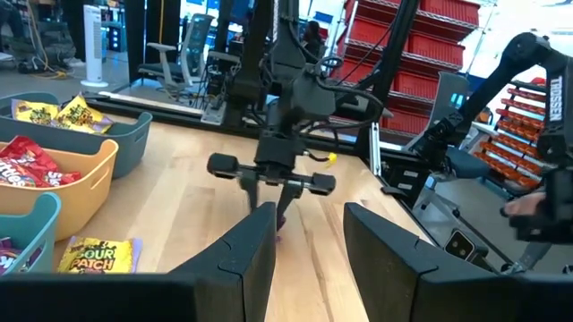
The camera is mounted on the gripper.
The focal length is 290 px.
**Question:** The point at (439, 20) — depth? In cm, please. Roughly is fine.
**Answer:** Around 288 cm.

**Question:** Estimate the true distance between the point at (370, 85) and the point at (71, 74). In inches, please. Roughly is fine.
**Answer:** Around 172 in.

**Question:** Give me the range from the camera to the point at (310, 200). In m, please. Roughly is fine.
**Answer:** Around 0.54 m.

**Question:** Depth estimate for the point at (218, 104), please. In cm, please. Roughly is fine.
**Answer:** Around 85 cm.

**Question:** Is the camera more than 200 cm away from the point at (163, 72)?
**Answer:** Yep.

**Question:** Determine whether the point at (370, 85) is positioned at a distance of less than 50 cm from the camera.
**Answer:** Nope.

